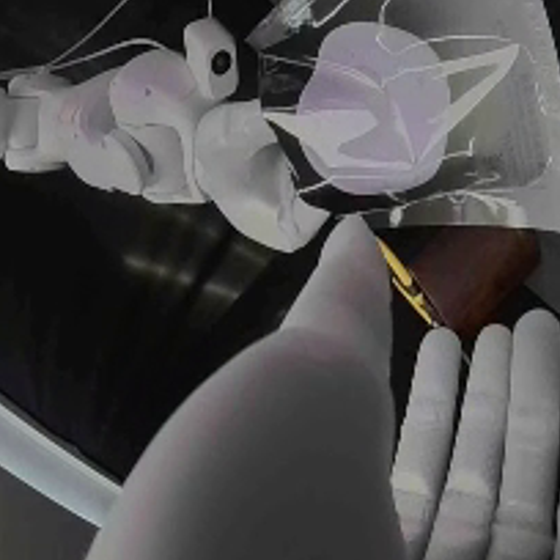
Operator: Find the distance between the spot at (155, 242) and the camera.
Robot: 1.40 m
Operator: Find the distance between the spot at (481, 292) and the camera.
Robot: 0.31 m
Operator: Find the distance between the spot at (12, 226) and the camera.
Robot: 1.22 m
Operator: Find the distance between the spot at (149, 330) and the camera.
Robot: 1.50 m
